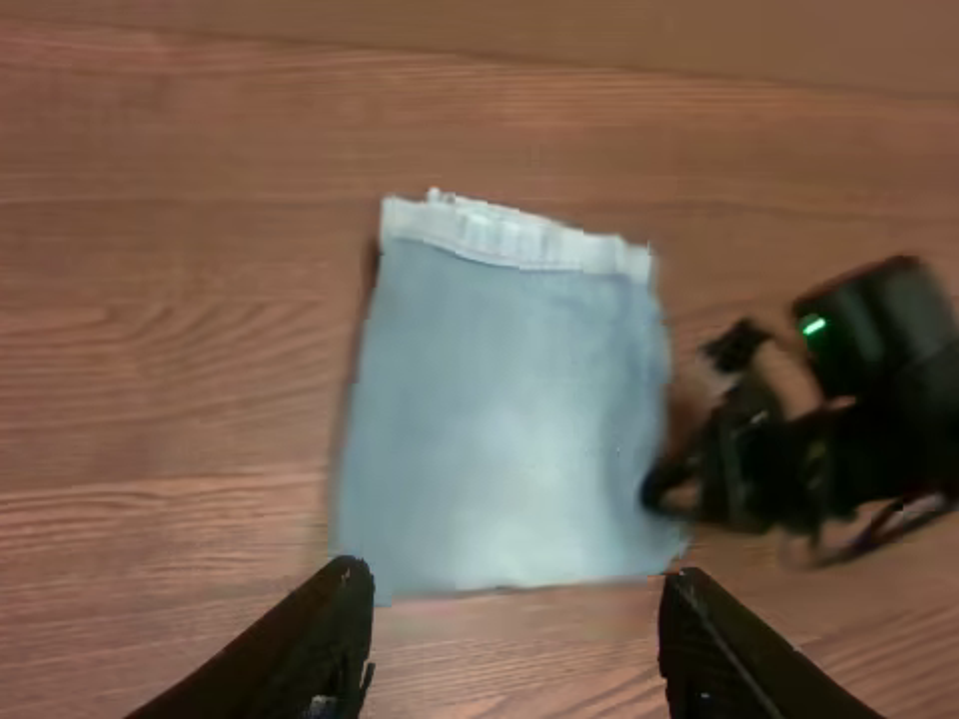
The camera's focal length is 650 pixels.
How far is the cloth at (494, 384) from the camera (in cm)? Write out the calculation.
Actual span ≈ 29.7 cm
Endpoints: (478, 202), (512, 586)
Span in pixels = √((512 - 478)² + (586 - 202)²) = 386 px
Depth = focal length × actual span / span in pixels = 650 × 29.7 / 386 = 50.0 cm
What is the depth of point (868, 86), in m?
0.74
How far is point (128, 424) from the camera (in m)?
0.42
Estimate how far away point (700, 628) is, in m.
0.08
